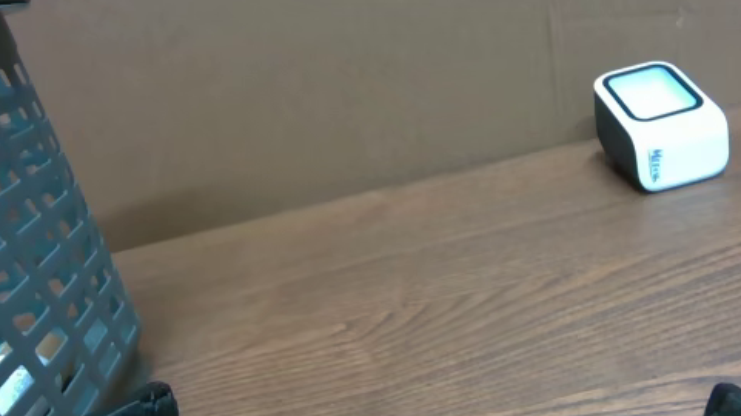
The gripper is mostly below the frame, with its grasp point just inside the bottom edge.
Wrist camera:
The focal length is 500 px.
Taken left-right from the claw, the basket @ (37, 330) is located 227 mm to the left.
The remaining forward travel before the fingers are even with the basket is 160 mm.
